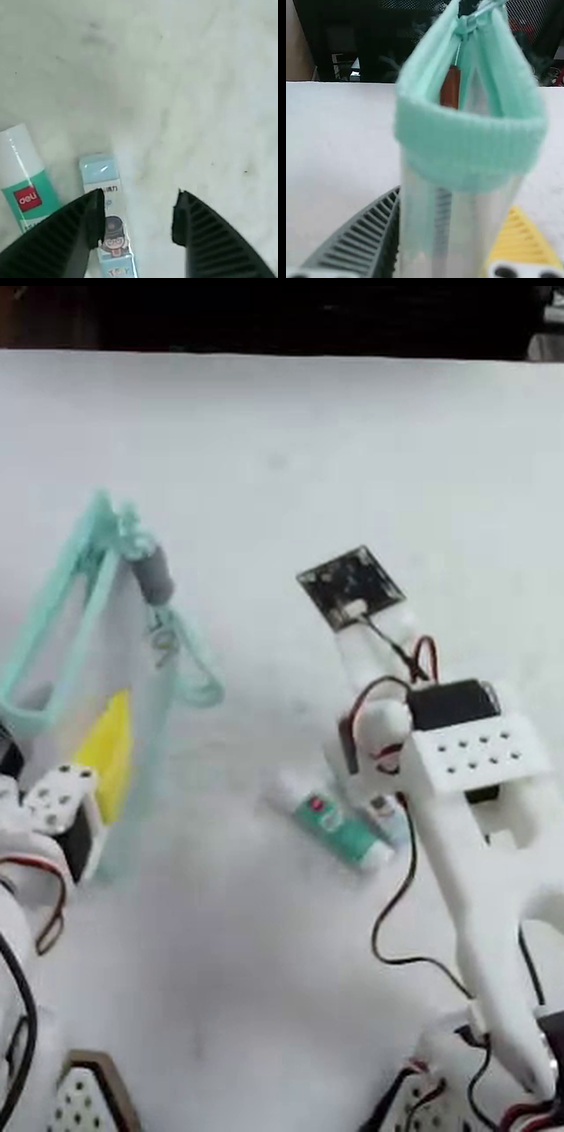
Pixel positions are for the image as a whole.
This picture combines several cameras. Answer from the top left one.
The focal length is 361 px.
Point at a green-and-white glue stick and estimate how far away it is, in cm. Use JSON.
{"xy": [24, 182], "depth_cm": 15.3}
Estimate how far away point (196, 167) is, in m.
0.169
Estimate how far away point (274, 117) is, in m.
0.168
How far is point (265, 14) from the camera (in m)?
0.161
